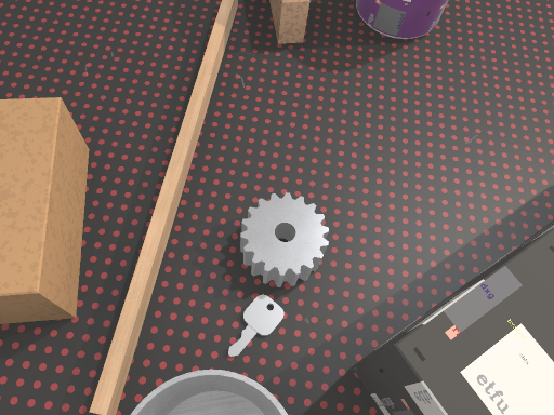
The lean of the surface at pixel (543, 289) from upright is 90°.
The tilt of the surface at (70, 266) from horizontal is 90°.
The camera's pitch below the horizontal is 64°.
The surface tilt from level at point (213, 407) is 0°.
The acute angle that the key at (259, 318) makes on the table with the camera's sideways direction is 50°.
